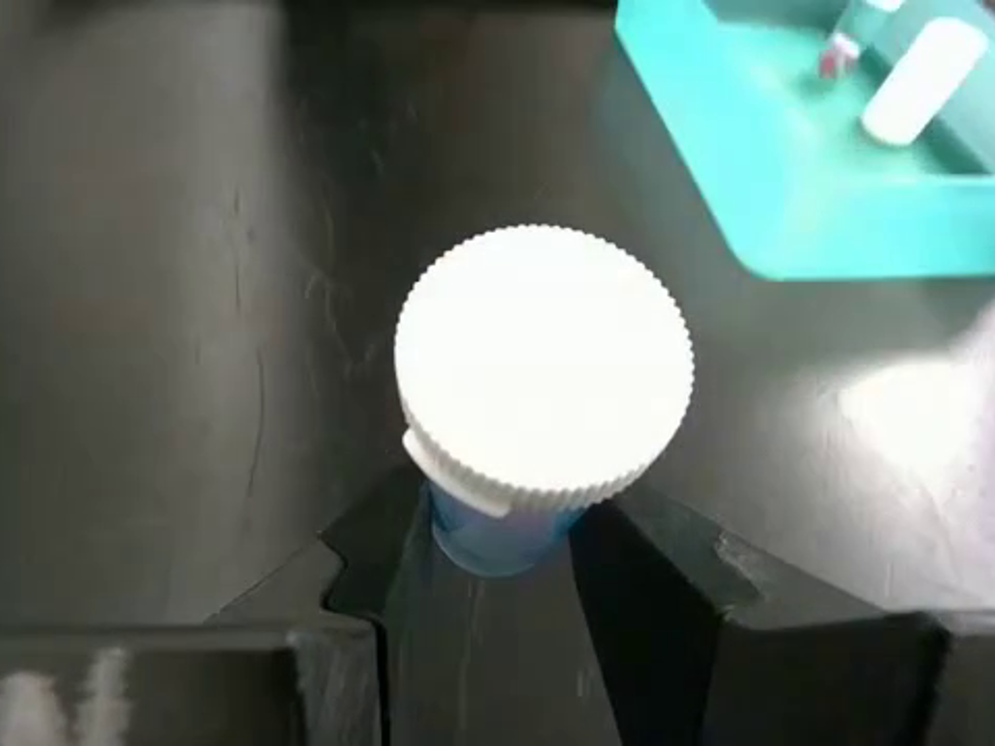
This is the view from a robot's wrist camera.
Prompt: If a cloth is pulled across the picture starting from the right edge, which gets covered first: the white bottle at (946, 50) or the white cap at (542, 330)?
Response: The white bottle.

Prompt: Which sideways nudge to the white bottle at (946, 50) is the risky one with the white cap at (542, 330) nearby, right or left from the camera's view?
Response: Left.

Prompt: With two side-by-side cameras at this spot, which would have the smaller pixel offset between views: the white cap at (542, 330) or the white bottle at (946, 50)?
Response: The white bottle.

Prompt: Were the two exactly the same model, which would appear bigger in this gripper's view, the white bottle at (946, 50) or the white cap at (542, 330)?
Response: The white cap.

